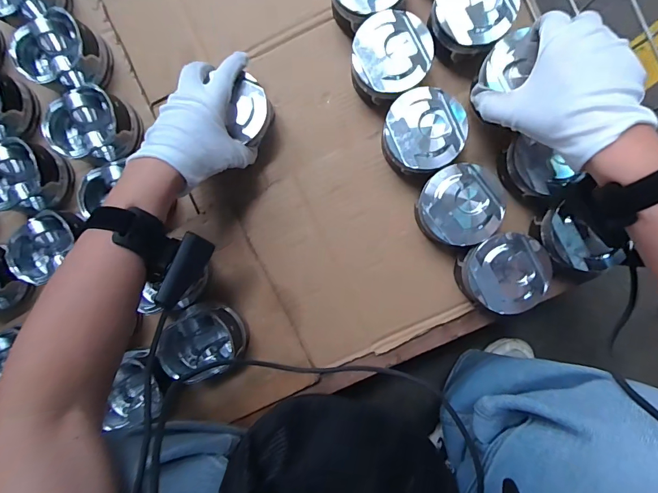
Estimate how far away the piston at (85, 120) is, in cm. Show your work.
Edge pixels: (40, 125), (143, 125)
Real span ≈ 11.9 cm
Span in pixels = 143 - 40 = 103 px
Focal length ≈ 380 px
Distance = focal length * real span / span in pixels = 380 * 11.9 / 103 = 43.9 cm
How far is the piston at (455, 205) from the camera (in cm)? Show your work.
Edge pixels: (415, 205), (506, 205)
Real span ≈ 10.2 cm
Span in pixels = 506 - 415 = 91 px
Distance = focal length * real span / span in pixels = 380 * 10.2 / 91 = 42.6 cm
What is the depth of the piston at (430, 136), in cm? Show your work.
Edge pixels: (424, 86), (424, 174)
Real span ≈ 9.8 cm
Span in pixels = 174 - 86 = 88 px
Distance = focal length * real span / span in pixels = 380 * 9.8 / 88 = 42.3 cm
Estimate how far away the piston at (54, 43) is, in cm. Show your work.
Edge pixels: (9, 52), (111, 52)
Real span ≈ 12.0 cm
Span in pixels = 111 - 9 = 102 px
Distance = focal length * real span / span in pixels = 380 * 12.0 / 102 = 44.7 cm
